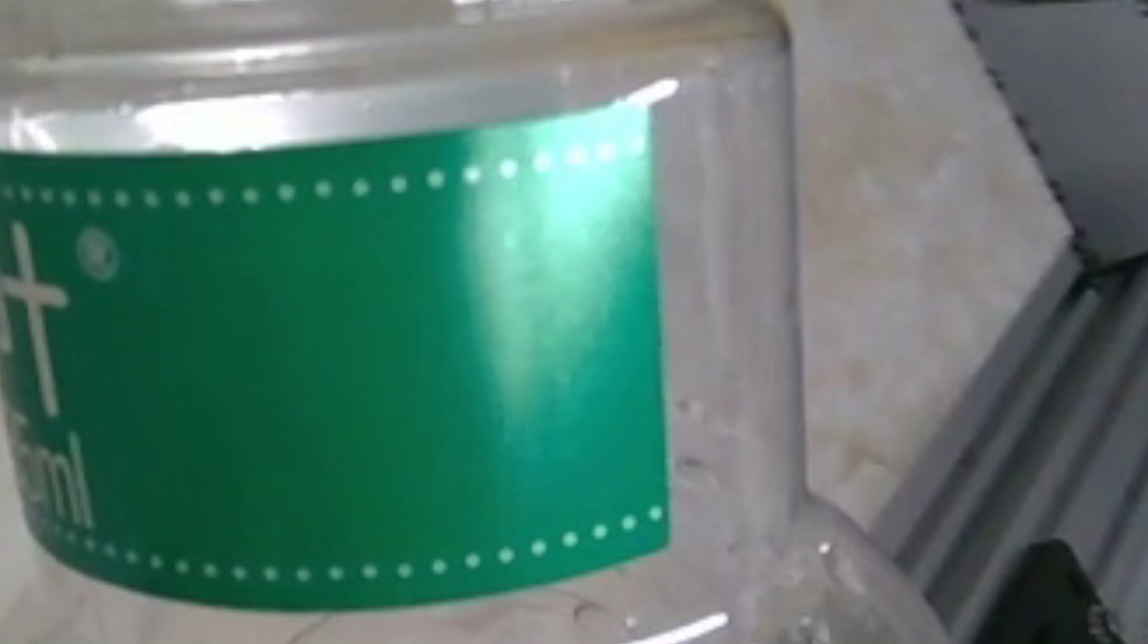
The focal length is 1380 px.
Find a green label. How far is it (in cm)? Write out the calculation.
Location: (344, 372)
Endpoints: (305, 147), (335, 608)
Size in the image = √((335 - 305)² + (608 - 147)²) = 462 px
True size ≈ 2.3 cm
Depth = focal length · true size / size in the image = 1380 · 2.3 / 462 = 6.9 cm
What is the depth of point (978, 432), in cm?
47.7
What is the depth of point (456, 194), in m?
0.066
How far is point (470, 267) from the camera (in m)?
0.067
